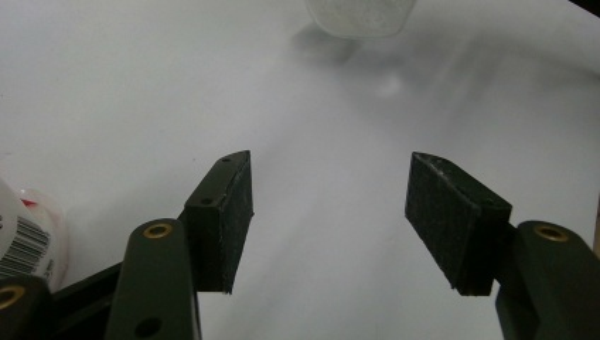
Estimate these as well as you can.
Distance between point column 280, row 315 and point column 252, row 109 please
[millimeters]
Somewhere around 134 mm.

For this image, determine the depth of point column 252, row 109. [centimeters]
I'd say 21.9 cm.

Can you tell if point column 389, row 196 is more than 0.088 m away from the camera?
Yes.

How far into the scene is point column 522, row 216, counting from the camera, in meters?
0.224 m, roughly.

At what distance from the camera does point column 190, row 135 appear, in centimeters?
It's about 20.0 cm away.

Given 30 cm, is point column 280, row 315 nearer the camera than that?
Yes.

